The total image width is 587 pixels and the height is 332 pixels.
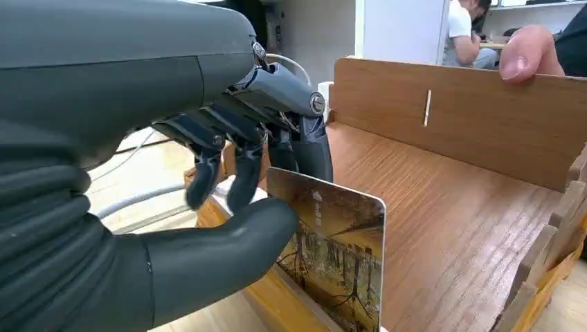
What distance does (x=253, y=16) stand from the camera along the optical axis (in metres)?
0.681
